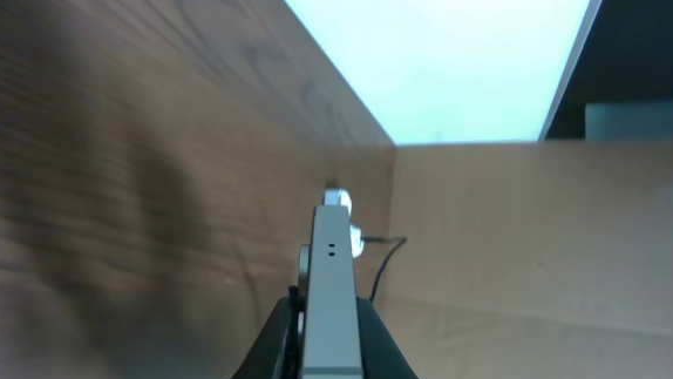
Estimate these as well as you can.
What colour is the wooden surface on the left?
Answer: The wooden surface is brown.
What distance separates the point at column 243, row 284 from the camera? Report lengths in cm. A rough figure will do.
Answer: 42
I'm trying to tell which is farther from the camera, the point at column 222, row 73 or the point at column 114, row 315.
Answer: point at column 222, row 73
Estimate the distance between the camera and the spot located at column 332, row 299. Report lengths in cm. A rough figure will do.
Answer: 7
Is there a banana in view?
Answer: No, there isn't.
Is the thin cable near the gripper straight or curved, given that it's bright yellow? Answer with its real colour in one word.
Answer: Black
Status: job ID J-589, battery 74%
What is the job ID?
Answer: It's J-589.
